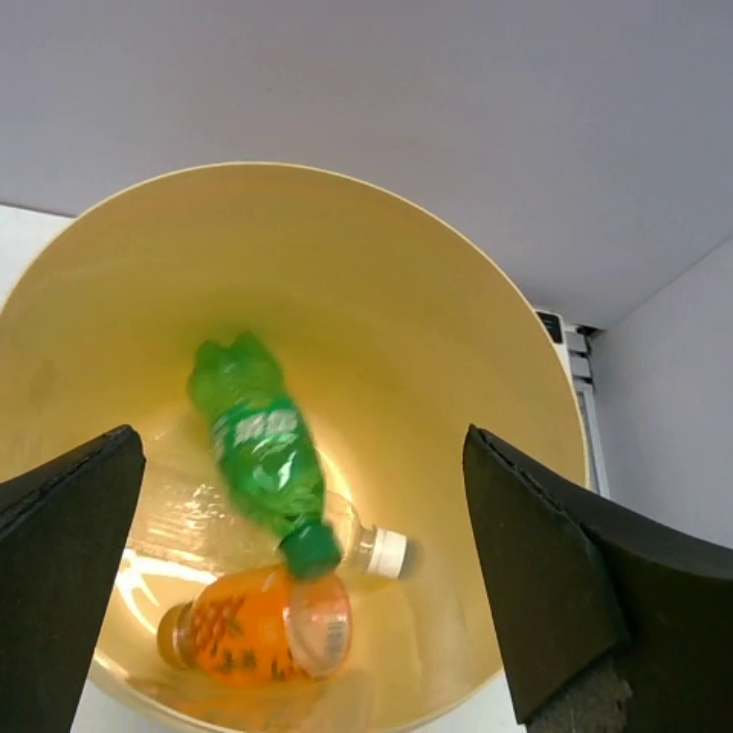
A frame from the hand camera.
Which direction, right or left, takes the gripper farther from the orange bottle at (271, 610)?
Right.
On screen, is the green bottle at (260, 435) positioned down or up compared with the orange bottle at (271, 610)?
Up.
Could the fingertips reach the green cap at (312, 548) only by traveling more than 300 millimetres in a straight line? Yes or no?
No.
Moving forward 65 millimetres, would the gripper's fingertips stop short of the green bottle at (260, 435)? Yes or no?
Yes.
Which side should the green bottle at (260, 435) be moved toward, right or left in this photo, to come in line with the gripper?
Right.
